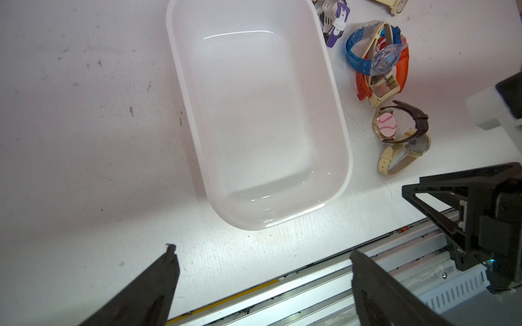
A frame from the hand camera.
hand lateral shift for the blue watch at 376,66 (cm; use signs: + is right) ... 15.9
Vertical direction from the tool axis to the blue watch at 376,66 in wrist view ... up
forward TCP travel left to the blue watch at 376,66 (cm) ... 21.9
